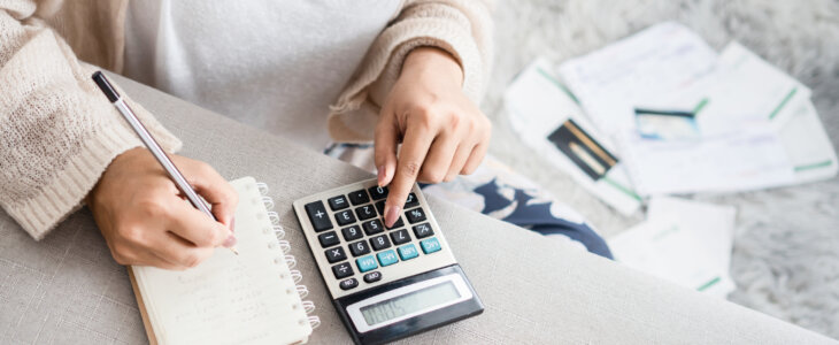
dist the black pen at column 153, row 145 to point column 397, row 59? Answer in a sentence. That's roughly 252 millimetres.
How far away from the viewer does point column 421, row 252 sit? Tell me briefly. Around 536 millimetres.
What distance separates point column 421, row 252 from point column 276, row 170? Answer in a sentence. It's about 120 millimetres.
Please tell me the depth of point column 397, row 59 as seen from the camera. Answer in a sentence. It's about 649 millimetres away.
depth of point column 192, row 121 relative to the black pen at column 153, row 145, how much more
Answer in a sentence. The gap is 101 millimetres.
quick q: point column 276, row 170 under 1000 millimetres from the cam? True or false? true
